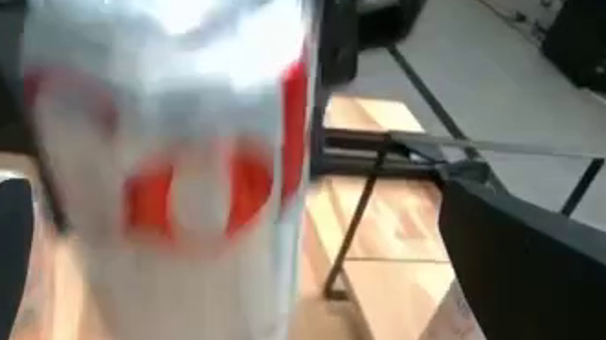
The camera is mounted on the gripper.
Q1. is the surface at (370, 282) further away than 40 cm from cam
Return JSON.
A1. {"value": true}

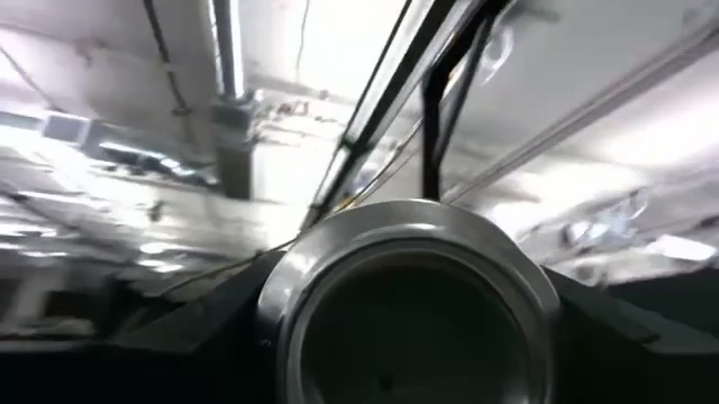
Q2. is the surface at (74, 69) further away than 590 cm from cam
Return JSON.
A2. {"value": false}

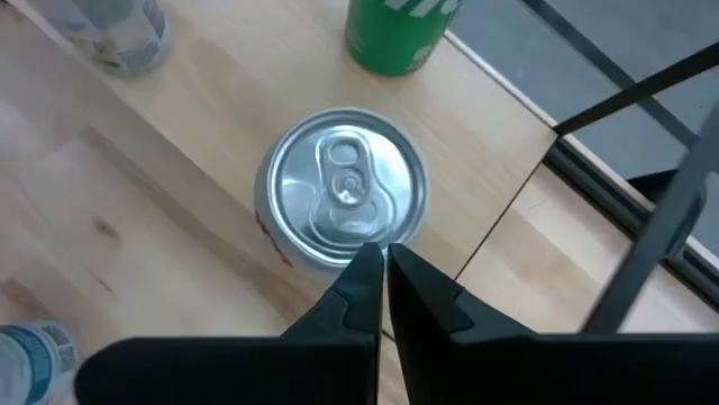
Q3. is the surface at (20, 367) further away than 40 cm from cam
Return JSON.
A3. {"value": false}

